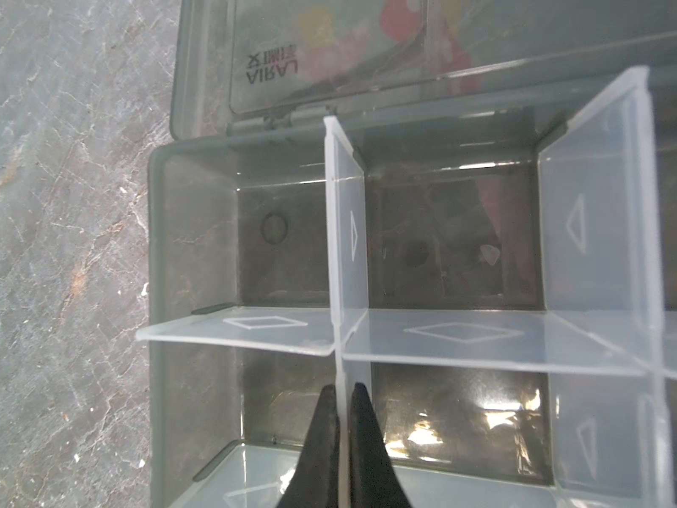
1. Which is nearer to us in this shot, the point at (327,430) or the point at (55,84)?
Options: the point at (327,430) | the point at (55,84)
the point at (327,430)
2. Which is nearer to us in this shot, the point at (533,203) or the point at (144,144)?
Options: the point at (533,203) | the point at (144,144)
the point at (533,203)
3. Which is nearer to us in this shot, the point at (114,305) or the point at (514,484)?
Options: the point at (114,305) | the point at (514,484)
the point at (514,484)
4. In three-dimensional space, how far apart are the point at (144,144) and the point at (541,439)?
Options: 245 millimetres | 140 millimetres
245 millimetres
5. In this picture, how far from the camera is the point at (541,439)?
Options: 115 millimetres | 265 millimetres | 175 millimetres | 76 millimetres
115 millimetres
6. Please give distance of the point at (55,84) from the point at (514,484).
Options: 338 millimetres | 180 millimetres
338 millimetres
